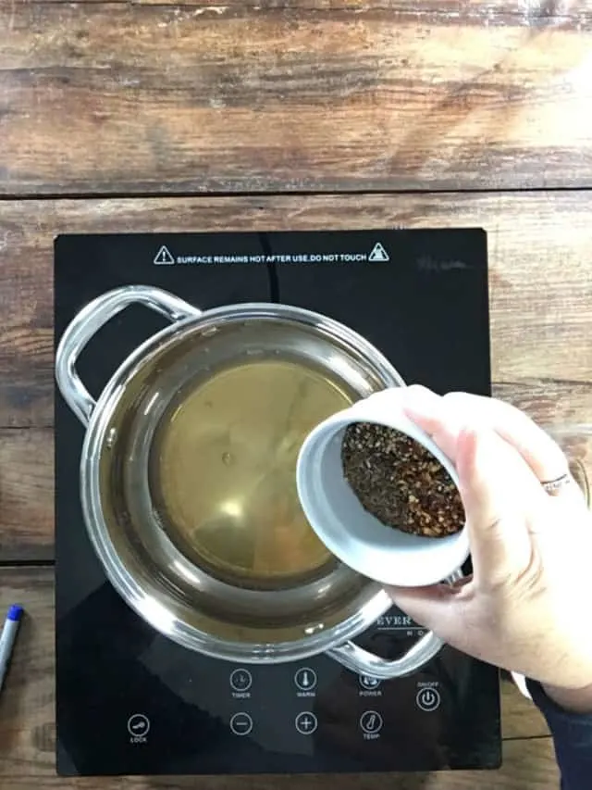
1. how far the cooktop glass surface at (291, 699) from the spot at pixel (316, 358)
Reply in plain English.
A straight line from the cooktop glass surface at (291, 699) to the spot at pixel (316, 358) would be 8.0 in long.
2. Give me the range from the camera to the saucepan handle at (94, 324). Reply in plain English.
The depth of the saucepan handle at (94, 324) is 35.5 in.
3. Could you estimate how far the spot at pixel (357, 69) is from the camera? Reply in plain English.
The distance from the camera to the spot at pixel (357, 69) is 36.5 in.
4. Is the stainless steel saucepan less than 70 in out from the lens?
yep
